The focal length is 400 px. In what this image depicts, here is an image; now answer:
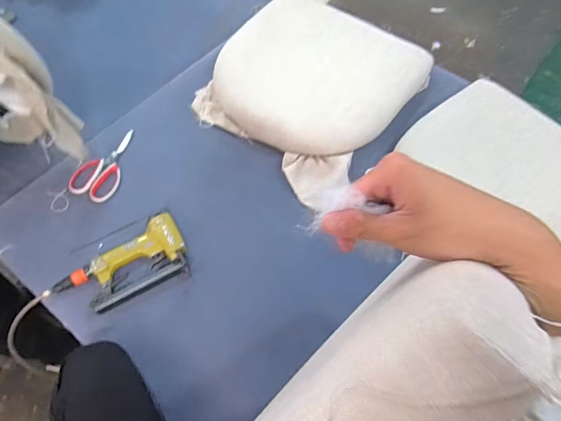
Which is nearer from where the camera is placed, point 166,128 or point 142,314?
point 142,314

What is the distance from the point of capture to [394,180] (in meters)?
0.288

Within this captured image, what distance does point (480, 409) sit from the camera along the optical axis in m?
0.176

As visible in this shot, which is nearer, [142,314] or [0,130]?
[142,314]

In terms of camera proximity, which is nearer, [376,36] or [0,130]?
[0,130]

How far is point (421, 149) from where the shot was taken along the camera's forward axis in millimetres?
899

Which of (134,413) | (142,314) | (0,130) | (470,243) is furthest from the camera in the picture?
(0,130)

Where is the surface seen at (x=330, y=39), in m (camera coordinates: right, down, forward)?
(0.119, -0.412, 0.987)

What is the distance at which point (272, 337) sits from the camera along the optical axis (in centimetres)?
74.0

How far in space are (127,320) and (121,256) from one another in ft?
0.391

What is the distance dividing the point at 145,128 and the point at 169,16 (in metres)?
0.416

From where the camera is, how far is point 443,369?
187 mm

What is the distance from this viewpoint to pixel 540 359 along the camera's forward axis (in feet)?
0.587

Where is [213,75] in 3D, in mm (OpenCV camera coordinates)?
(-166, -333, 994)

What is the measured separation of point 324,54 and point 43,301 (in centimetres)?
79.5

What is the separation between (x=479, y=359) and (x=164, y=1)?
1278 mm

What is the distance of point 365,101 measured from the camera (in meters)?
0.919

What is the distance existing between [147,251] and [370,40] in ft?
2.426

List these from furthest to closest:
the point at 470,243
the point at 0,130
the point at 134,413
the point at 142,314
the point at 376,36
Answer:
the point at 376,36 → the point at 0,130 → the point at 142,314 → the point at 134,413 → the point at 470,243

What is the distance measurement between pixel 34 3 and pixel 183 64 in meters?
0.539

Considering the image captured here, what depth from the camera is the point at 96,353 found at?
60.0 centimetres

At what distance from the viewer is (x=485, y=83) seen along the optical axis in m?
1.061

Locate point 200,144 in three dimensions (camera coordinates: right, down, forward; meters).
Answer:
(-0.185, -0.152, 0.919)
